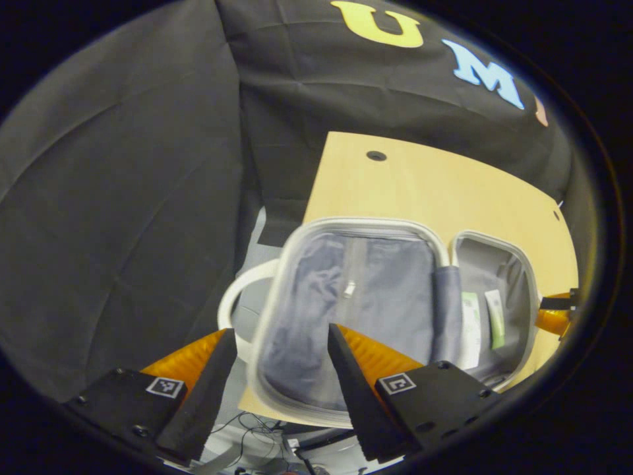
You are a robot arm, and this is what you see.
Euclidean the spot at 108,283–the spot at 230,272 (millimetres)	654
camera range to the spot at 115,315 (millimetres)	348
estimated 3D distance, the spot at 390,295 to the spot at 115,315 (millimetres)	679
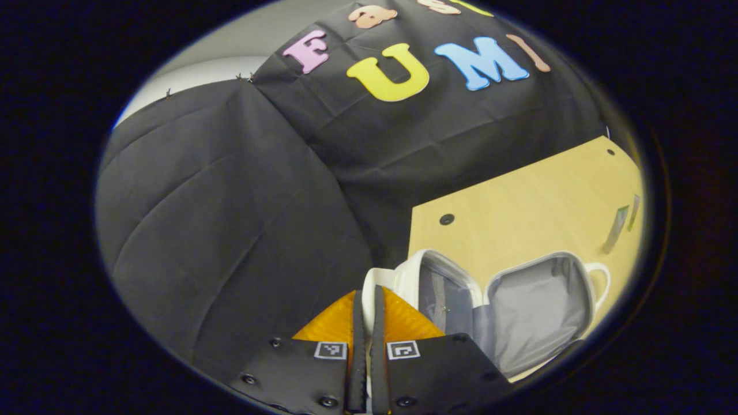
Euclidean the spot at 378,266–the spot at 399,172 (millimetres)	711
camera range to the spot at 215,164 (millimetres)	527
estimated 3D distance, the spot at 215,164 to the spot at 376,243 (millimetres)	1114
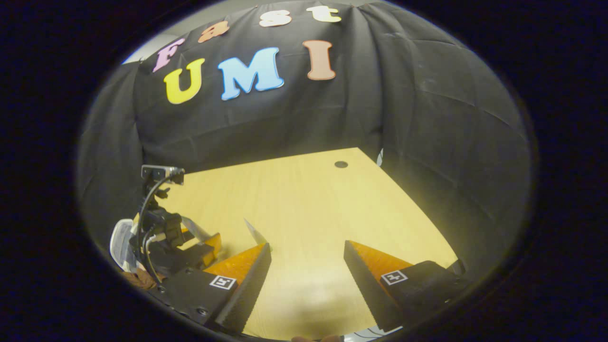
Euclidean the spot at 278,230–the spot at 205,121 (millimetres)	847
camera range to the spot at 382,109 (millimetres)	747
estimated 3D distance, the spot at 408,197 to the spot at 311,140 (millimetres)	611
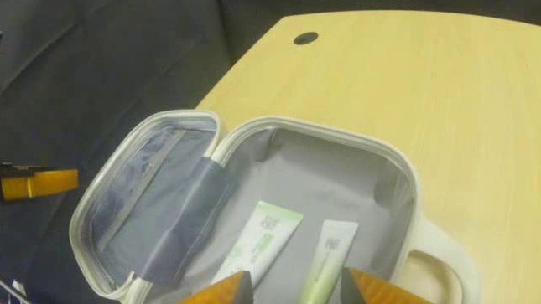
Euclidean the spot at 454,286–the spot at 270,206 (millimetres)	207
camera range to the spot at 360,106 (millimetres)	344
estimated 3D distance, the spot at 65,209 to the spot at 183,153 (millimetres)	870
